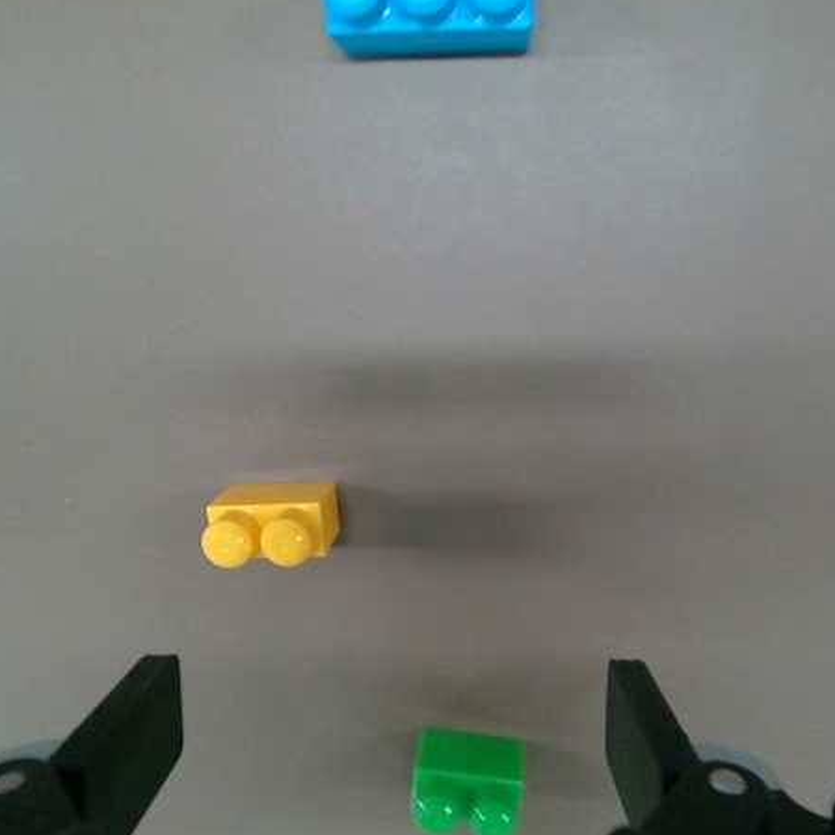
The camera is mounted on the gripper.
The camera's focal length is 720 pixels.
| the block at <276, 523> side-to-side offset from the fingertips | left: 3.0 in |
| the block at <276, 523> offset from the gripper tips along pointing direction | 8.0 in |
